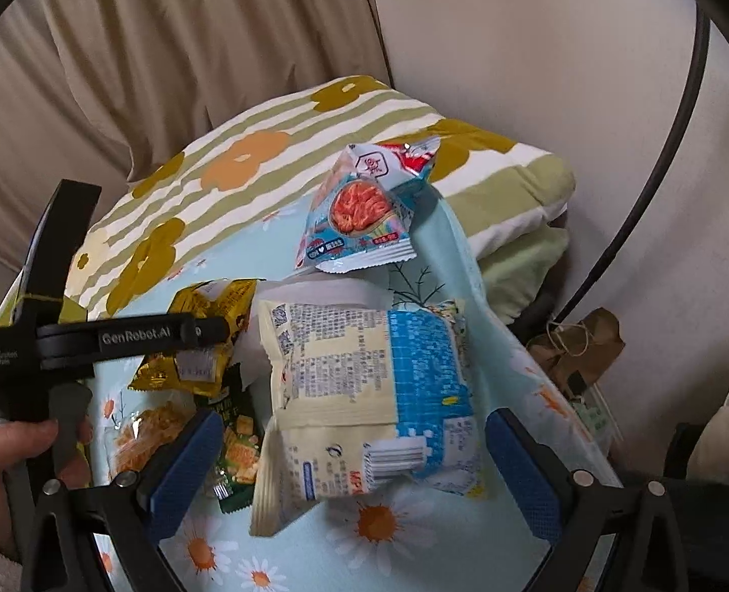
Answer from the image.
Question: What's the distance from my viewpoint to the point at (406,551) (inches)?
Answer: Somewhere near 5.0 in.

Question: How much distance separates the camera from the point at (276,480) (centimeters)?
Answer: I'd estimate 10.6 cm.

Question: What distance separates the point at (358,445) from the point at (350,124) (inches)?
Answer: Close to 30.6 in.

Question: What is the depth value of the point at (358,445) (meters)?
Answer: 0.107 m.

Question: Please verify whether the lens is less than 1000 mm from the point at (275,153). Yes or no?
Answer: yes

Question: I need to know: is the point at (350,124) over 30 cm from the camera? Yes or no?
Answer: yes

